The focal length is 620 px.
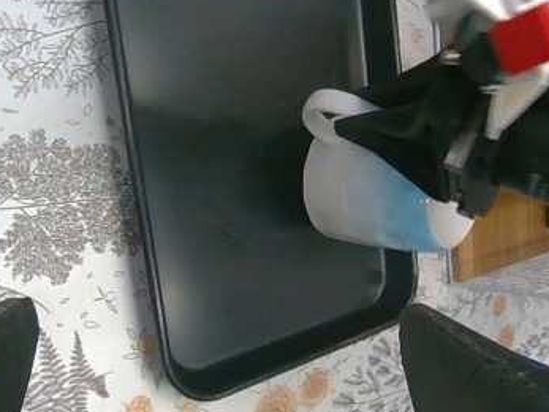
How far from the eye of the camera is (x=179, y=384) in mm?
386

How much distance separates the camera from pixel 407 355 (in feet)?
0.473

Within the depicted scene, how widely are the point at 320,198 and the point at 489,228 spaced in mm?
257

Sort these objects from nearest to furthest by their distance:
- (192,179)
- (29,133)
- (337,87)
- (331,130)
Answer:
(29,133), (331,130), (192,179), (337,87)

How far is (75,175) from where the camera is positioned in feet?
1.190

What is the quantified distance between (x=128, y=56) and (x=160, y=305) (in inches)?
6.07

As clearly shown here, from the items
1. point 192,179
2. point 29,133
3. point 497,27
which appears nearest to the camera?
point 497,27

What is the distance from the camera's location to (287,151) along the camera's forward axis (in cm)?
46.1

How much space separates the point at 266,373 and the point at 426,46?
1.024 feet

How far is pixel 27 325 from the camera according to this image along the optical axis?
0.139 metres

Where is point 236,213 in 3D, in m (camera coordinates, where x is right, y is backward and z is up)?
(-0.027, -0.434, -0.005)

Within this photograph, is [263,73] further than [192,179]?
Yes

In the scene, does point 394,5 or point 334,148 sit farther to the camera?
point 394,5

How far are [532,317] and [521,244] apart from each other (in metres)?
0.095

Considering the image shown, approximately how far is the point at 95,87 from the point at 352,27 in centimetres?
22.1

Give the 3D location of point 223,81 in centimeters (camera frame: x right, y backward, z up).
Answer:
(-3.5, -42.6, 8.4)

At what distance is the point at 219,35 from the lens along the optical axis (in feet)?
1.384

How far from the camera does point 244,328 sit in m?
0.442

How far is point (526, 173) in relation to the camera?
28.7cm

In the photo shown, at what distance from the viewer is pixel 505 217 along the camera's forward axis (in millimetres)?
617

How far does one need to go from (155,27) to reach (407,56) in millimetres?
237

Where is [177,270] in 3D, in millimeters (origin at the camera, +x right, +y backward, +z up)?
(-64, -406, -42)

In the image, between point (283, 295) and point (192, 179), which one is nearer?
point (192, 179)
